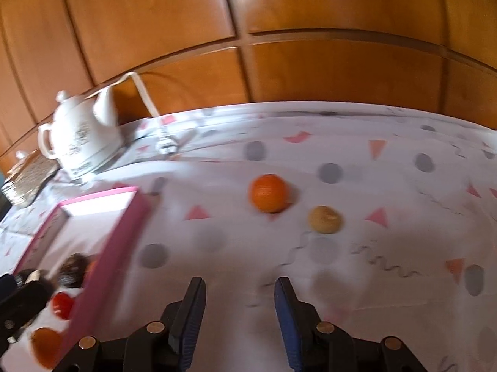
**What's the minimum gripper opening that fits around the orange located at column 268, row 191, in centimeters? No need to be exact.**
4 cm

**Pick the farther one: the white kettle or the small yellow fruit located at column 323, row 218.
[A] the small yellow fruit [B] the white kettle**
[B]

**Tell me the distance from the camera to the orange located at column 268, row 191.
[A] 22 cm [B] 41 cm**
[A]

